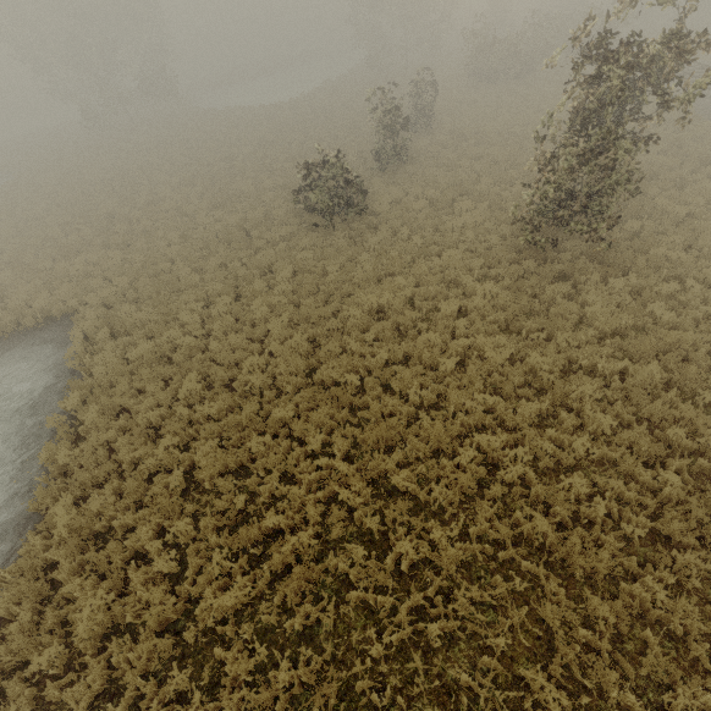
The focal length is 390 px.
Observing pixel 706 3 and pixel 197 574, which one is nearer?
pixel 197 574

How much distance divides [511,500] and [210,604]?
5.85 m

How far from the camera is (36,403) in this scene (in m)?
12.0

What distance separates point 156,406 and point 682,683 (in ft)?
38.8

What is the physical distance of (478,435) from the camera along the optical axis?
8.08m

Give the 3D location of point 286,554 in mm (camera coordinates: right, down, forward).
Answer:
(-1245, 3602, 7111)

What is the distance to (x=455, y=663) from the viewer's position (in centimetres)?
585

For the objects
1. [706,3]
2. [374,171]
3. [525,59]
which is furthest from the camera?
[706,3]

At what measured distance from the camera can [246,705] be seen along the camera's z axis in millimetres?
5914

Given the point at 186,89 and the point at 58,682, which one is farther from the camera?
the point at 186,89

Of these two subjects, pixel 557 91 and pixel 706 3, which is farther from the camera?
pixel 706 3

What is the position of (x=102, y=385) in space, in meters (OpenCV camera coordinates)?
(-7.58, 0.90, 11.83)

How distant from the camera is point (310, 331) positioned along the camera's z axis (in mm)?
11891

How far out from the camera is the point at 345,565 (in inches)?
270

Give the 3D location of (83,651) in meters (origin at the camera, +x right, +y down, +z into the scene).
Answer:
(-4.58, 5.00, 6.67)

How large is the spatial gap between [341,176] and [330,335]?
708 centimetres

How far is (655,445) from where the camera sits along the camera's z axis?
7444 mm

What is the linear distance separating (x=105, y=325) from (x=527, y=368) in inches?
531

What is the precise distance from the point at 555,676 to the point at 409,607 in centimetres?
219

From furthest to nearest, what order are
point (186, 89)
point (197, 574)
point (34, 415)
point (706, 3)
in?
point (186, 89)
point (706, 3)
point (34, 415)
point (197, 574)
